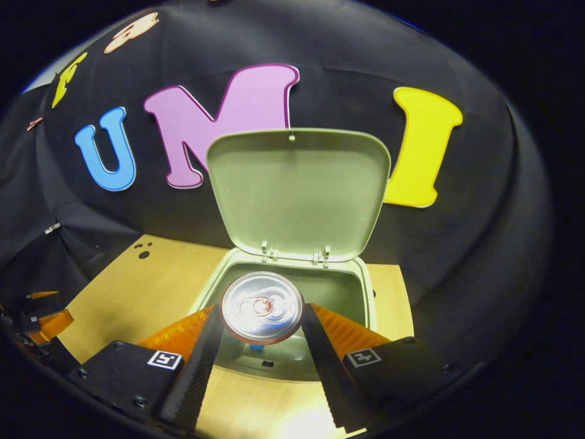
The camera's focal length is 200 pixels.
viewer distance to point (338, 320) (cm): 11.6
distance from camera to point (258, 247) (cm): 28.7
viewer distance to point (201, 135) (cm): 34.9
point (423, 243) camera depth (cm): 47.4
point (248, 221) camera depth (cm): 25.2
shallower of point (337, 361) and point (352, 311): point (337, 361)
